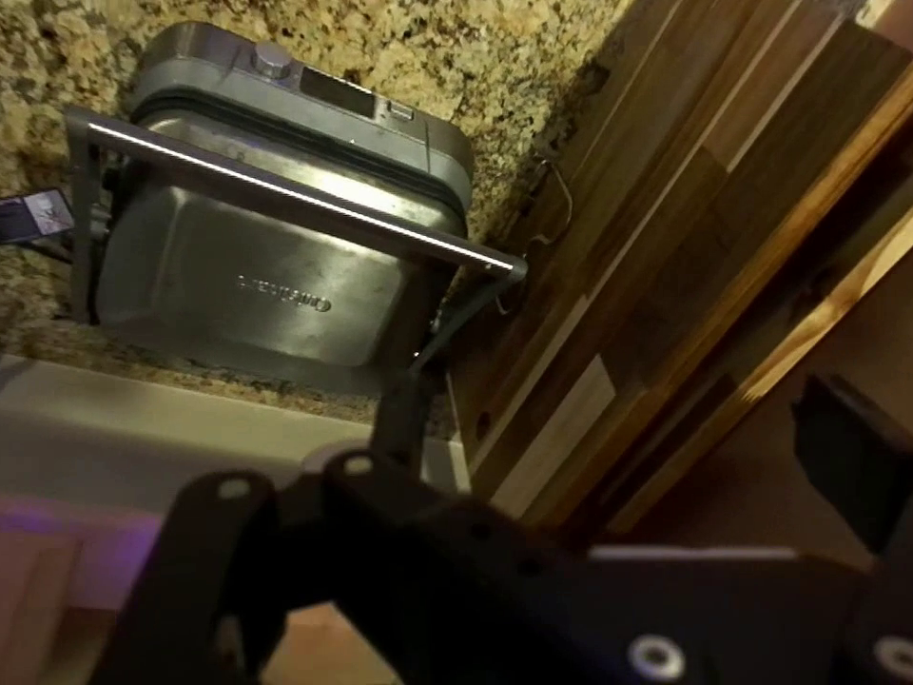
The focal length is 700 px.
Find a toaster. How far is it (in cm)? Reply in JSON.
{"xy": [271, 198], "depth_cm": 49.4}
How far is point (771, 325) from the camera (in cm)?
50.0
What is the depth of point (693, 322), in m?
0.467
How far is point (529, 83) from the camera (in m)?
0.669
